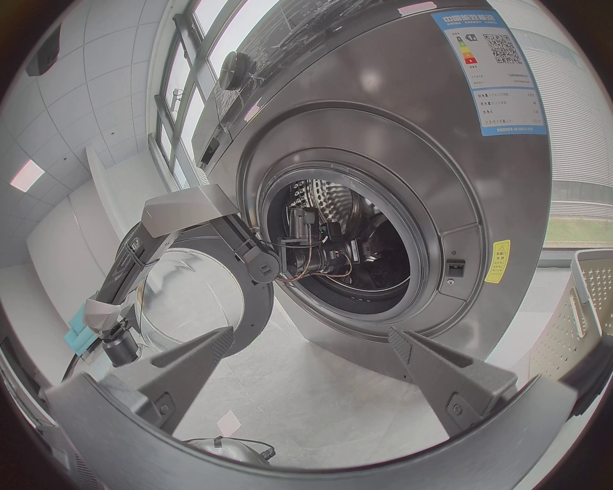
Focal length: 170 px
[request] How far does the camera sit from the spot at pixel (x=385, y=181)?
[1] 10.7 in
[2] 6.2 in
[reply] 2
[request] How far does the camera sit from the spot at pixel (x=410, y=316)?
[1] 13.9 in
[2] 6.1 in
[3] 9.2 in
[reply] 3
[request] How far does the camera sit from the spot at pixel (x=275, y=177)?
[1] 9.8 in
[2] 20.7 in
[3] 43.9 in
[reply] 1
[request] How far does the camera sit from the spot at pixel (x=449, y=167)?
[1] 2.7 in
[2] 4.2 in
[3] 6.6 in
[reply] 2
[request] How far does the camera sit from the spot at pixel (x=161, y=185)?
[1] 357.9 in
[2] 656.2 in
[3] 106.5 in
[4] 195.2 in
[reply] 3
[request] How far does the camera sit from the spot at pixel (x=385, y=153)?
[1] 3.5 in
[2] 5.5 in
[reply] 2
